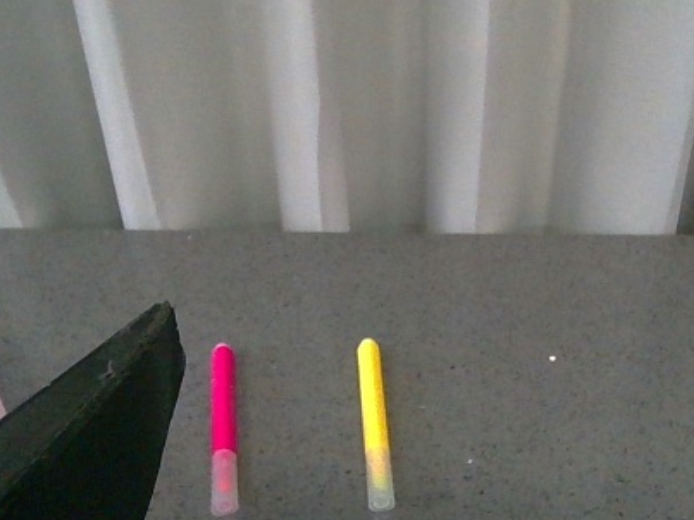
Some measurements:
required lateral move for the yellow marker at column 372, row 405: Left
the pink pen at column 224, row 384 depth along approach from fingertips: 10.1 in
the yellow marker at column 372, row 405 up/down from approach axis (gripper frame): Down by 11.5 in
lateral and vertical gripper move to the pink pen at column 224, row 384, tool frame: Left by 5.0 in, down by 11.5 in
